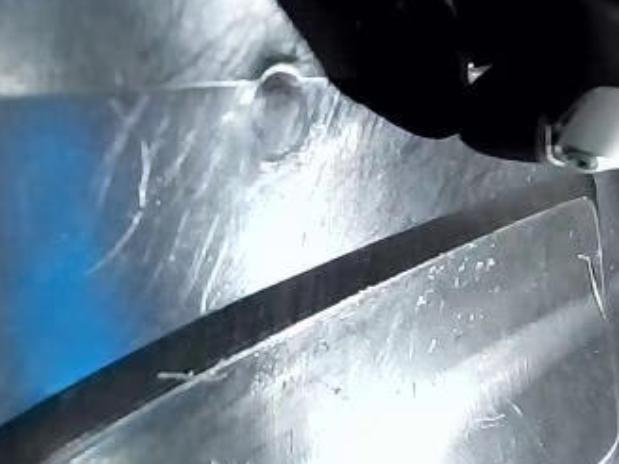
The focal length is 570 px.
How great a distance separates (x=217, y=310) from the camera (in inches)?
4.20

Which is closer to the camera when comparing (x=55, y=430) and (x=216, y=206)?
(x=55, y=430)

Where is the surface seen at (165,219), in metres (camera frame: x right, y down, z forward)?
(-0.025, -0.002, 0.101)

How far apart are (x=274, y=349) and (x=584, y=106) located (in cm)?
7.7

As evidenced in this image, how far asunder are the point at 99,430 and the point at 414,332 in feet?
0.257

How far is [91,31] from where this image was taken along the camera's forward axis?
3.61 inches

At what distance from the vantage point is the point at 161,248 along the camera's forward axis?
101 millimetres

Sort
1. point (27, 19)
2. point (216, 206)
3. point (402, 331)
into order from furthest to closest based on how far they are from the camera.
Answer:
point (402, 331) → point (216, 206) → point (27, 19)

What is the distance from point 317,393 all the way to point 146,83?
0.070 meters

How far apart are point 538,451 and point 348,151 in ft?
0.418

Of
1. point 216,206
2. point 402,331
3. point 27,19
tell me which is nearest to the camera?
point 27,19

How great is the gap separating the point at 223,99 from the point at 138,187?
0.079 feet

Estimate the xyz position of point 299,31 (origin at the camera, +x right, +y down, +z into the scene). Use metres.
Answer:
(-0.002, -0.043, 0.121)

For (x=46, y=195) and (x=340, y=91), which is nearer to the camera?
(x=46, y=195)

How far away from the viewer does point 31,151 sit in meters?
0.089

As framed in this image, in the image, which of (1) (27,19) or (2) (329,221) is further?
(2) (329,221)

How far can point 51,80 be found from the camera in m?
0.090

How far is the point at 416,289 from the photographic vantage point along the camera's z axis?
0.142 metres

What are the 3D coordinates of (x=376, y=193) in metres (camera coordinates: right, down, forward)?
(0.016, -0.009, 0.134)

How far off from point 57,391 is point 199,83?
0.187 ft

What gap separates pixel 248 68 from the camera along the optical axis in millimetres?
112

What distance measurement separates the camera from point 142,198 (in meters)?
0.099

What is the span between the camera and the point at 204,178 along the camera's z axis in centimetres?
10.6
